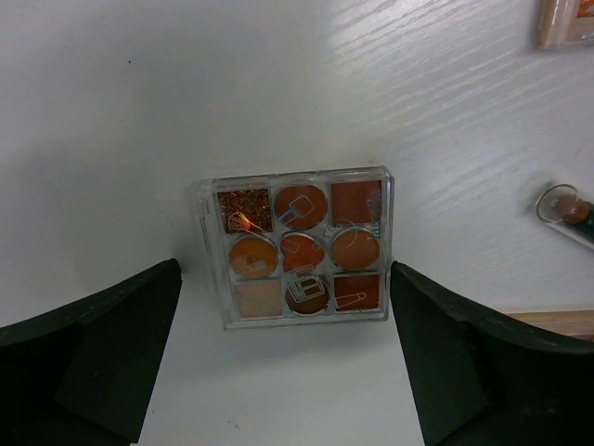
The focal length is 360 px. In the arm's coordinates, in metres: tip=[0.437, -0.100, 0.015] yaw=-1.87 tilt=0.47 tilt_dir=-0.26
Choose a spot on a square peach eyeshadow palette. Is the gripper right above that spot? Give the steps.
Square peach eyeshadow palette: pixel (298, 243)
Going straight down, the gripper lands at: (284, 267)
Gap right in the picture: about 0.006 m
Gap up in the picture: about 0.011 m
Picture right, in the arm's axes = (cos(yaw), sin(yaw)) = (cos(-1.87), sin(-1.87)) = (-0.295, -0.956)
Picture up, in the arm's axes = (-sin(yaw), cos(yaw)) = (0.956, -0.295)
Move = gap right * picture right + gap up * picture up = 0.006 * (-0.295, -0.956) + 0.011 * (0.956, -0.295) = (0.009, -0.009) m
Target = tip + move = (0.437, -0.100) + (0.009, -0.009) = (0.446, -0.109) m
Distance to move = sqrt(0.009^2 + (-0.009)^2) = 0.013 m
Lined up (within 0.02 m)? 0.013 < 0.02, so yes
